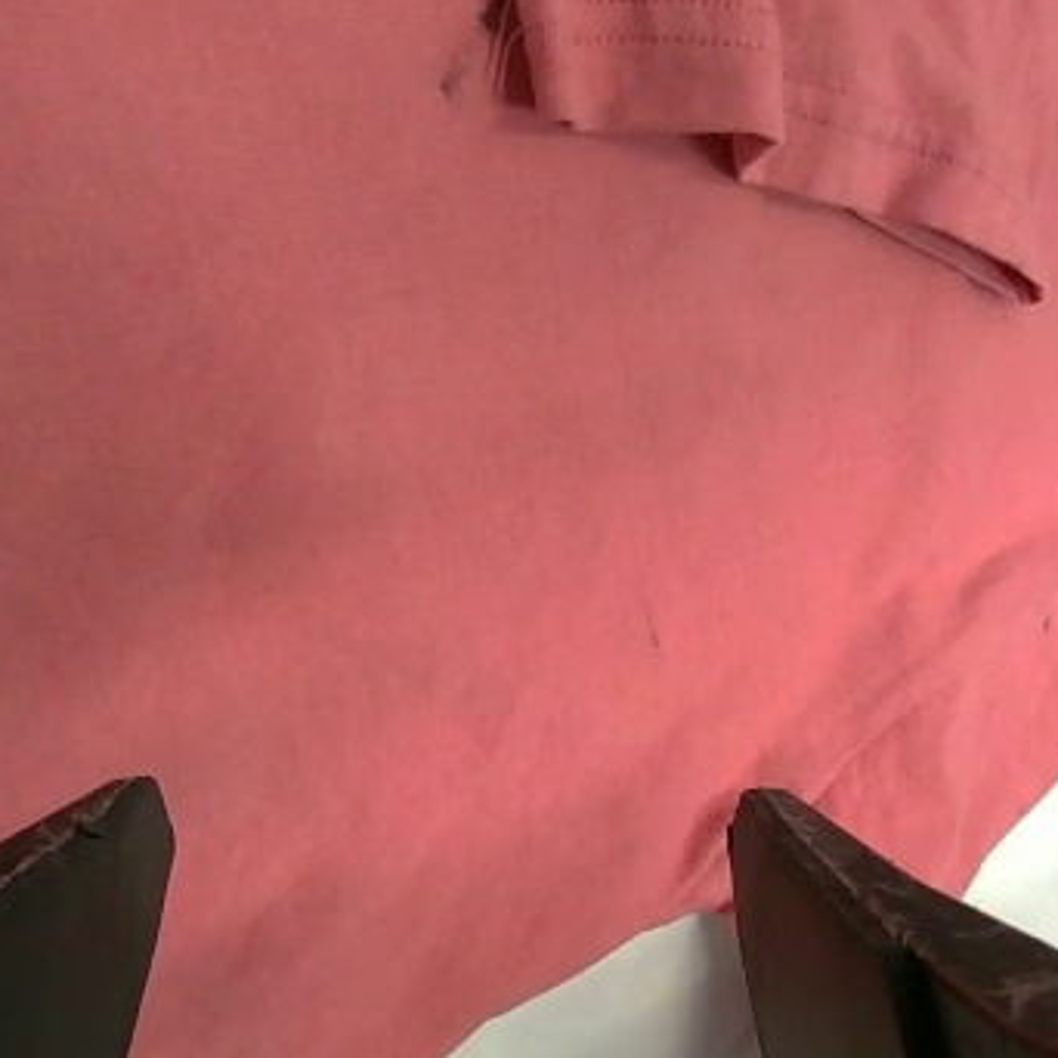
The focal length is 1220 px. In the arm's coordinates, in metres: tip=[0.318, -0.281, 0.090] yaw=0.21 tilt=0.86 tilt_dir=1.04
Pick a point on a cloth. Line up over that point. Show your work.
Cloth: pixel (88, 354)
Where the gripper would land: (208, 685)
Offset right in the image ≈ -0.016 m
Offset up in the image ≈ 0.054 m
Image right, in the arm's axes = (cos(yaw), sin(yaw)) = (cos(0.21), sin(0.21)) = (0.978, 0.208)
Image up, in the arm's axes = (-sin(yaw), cos(yaw)) = (-0.208, 0.978)
Move = offset right * image right + offset up * image up = -0.016 * (0.978, 0.208) + 0.054 * (-0.208, 0.978) = (-0.027, 0.049) m
Target = tip + move = (0.318, -0.281) + (-0.027, 0.049) = (0.291, -0.232) m
Length of the move = sqrt((-0.027)^2 + 0.049^2) = 0.056 m
Already lined up (within 0.02 m)? 0.056 >= 0.02, so no
